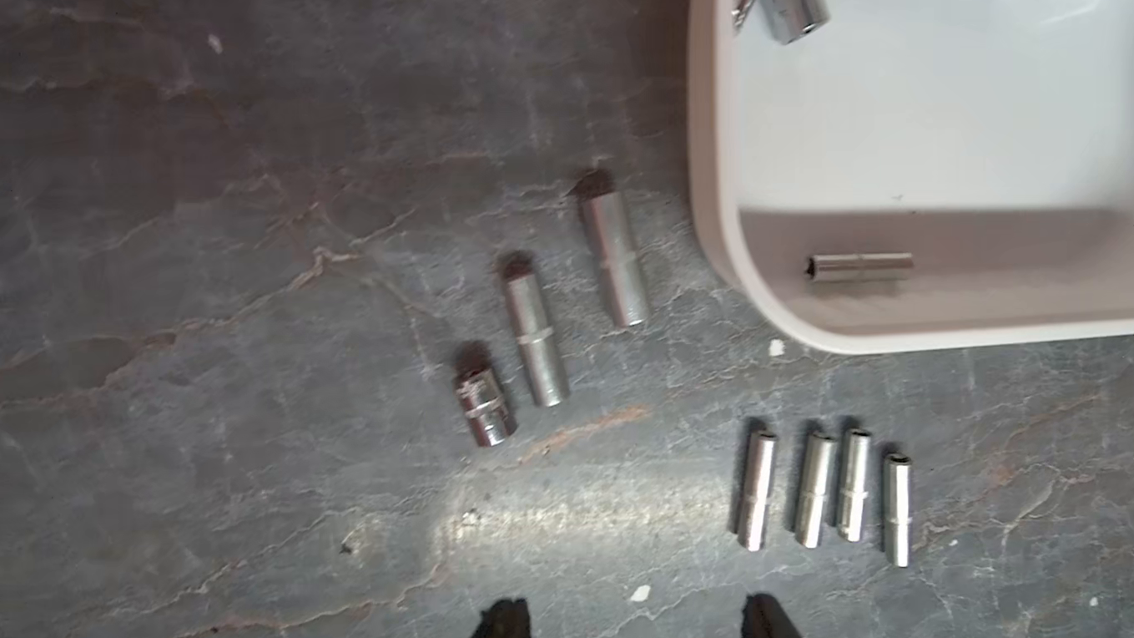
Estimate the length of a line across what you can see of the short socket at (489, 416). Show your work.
Actual size ≈ 2.7 cm
Edge pixels: (470, 371), (500, 442)
Size in pixels = sqrt((500 - 470)^2 + (442 - 371)^2) = 77 px
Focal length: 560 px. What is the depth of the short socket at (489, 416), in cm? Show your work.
Distance from the camera = focal length * actual size / size in pixels = 560 * 2.7 / 77 = 19.6 cm
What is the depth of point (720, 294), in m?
0.237
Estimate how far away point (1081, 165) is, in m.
0.266
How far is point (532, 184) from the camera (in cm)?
21.6
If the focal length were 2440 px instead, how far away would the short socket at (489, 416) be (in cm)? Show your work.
Distance from the camera = focal length * actual size / size in pixels = 2440 * 2.7 / 77 = 85.6 cm
